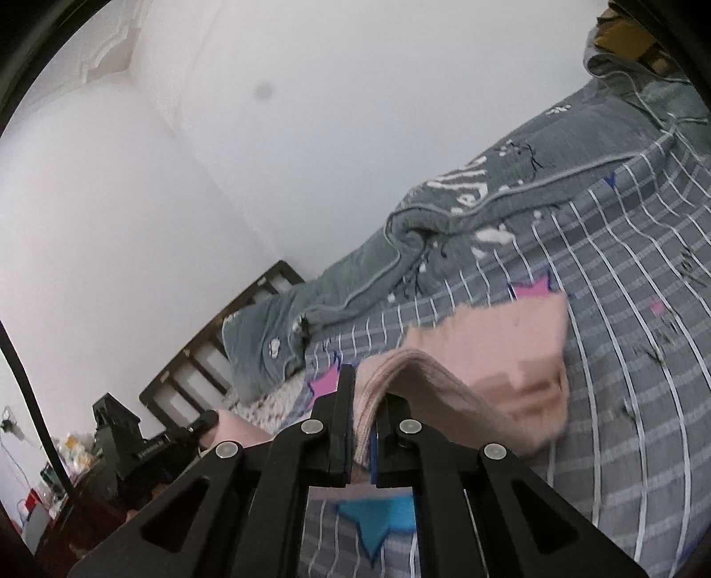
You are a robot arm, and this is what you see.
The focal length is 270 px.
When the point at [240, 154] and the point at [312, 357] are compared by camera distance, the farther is the point at [240, 154].
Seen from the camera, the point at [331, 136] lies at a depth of 88 cm.
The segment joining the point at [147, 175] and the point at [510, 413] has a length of 171 cm.
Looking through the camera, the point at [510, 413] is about 23 cm away.
